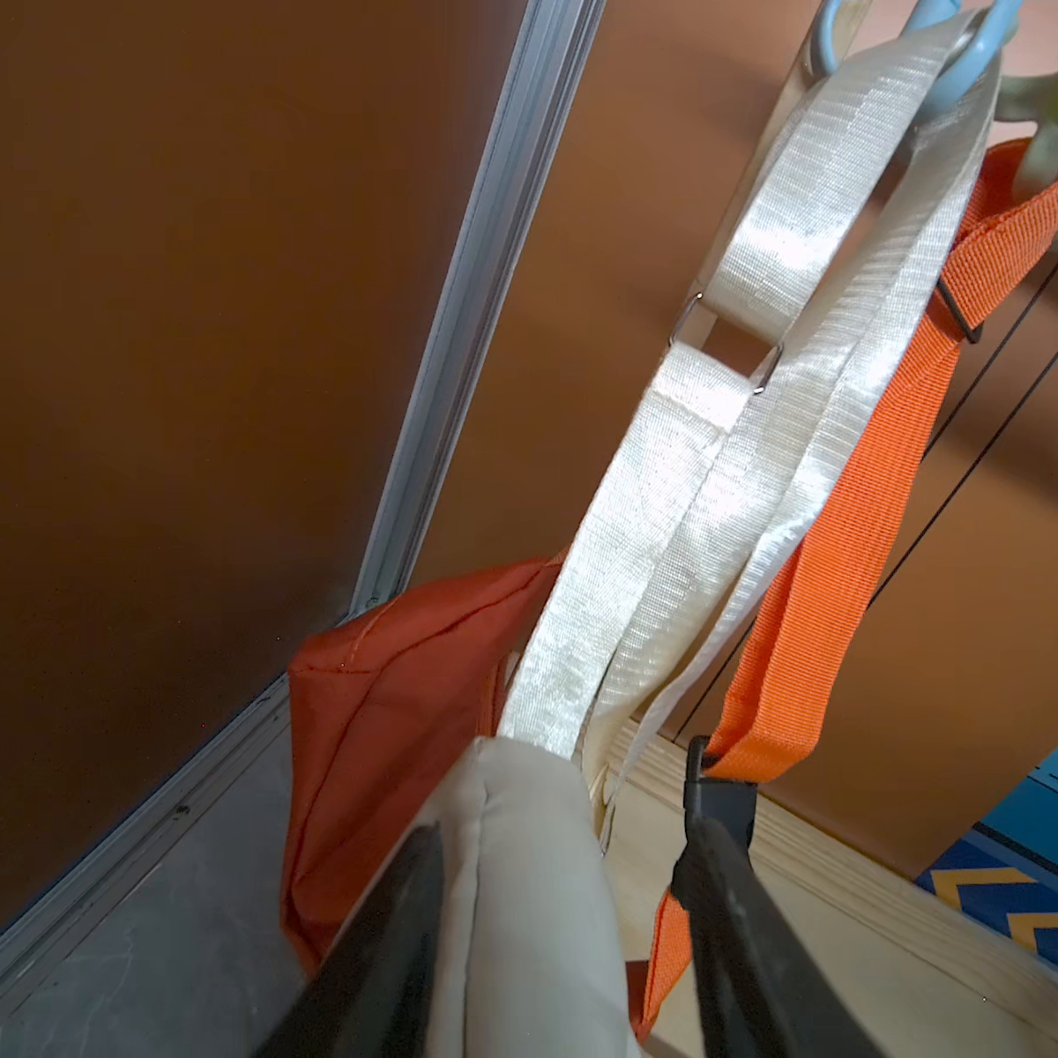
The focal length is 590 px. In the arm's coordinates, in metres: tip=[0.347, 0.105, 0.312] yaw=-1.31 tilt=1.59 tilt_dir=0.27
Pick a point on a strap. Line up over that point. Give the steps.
Strap: pixel (820, 592)
Going straight down, the gripper lands at: (450, 1049)
Offset right in the image: about 0.115 m
Offset up in the image: about 0.148 m
Image right, in the arm's axes = (cos(yaw), sin(yaw)) = (cos(-1.31), sin(-1.31)) = (0.258, -0.966)
Image up, in the arm's axes = (-sin(yaw), cos(yaw)) = (0.966, 0.258)
Move = offset right * image right + offset up * image up = 0.115 * (0.258, -0.966) + 0.148 * (0.966, 0.258) = (0.173, -0.073) m
Goal = tip + move = (0.347, 0.105) + (0.173, -0.073) = (0.520, 0.032) m
Distance to move = sqrt(0.173^2 + (-0.073)^2) = 0.188 m
Already lined up (within 0.02 m)? 0.188 >= 0.02, so no
